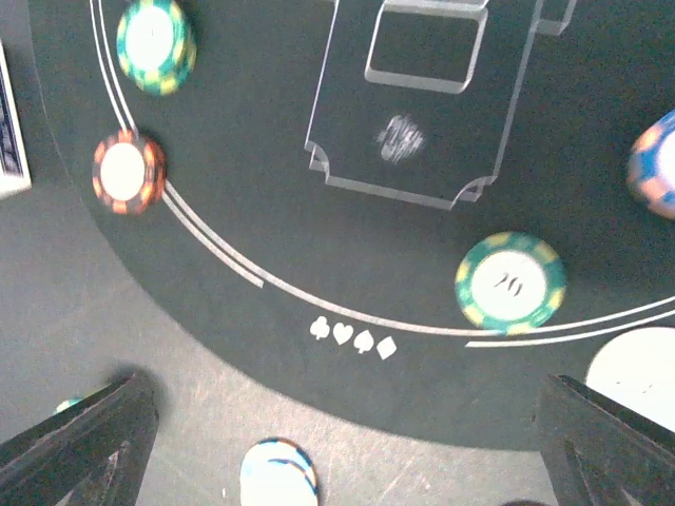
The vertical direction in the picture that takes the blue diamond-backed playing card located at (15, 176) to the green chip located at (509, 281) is down.
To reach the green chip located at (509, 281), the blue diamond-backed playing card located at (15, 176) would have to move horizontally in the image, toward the right.
